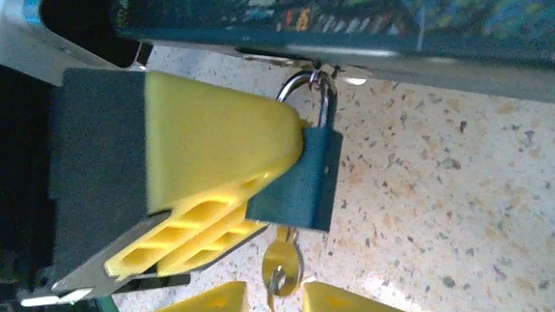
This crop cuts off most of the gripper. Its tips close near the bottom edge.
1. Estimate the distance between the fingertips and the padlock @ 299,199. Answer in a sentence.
The distance from the fingertips to the padlock @ 299,199 is 27 millimetres.
